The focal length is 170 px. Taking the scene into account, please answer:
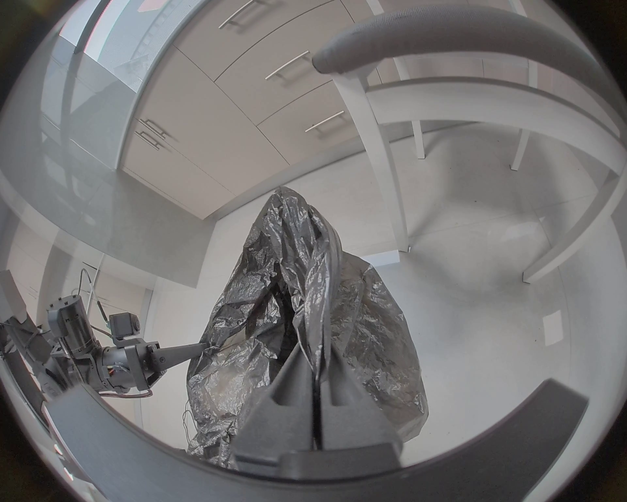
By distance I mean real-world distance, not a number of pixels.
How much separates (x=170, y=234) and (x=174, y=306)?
619 mm

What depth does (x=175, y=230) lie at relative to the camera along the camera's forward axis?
874mm

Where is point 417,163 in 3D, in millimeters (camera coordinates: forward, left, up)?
(492, -361, 305)

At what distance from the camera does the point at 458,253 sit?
33.8 centimetres

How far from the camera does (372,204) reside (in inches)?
20.76

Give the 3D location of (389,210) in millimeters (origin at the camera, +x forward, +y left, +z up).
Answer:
(286, -135, 72)

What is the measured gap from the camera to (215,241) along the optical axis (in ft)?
3.398

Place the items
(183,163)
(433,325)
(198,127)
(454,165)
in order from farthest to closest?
1. (183,163)
2. (198,127)
3. (454,165)
4. (433,325)

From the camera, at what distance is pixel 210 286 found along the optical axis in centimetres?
85.3

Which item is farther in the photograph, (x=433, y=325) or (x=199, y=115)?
(x=199, y=115)

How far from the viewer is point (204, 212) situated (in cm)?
97.1

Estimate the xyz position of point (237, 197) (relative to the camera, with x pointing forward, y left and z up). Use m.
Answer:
(0.937, 0.454, 0.318)

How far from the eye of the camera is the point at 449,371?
25.4cm

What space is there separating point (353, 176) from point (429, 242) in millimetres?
385

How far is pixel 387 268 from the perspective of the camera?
1.395 feet

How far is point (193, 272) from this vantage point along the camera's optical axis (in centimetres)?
94.6

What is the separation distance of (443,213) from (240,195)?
3.188 feet

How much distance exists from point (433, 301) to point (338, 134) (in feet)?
2.018

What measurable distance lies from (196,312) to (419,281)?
3.594ft

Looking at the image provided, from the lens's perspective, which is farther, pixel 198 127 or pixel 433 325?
pixel 198 127

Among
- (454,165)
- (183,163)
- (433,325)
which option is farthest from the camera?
(183,163)

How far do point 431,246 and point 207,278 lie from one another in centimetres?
108.1

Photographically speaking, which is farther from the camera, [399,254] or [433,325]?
[399,254]
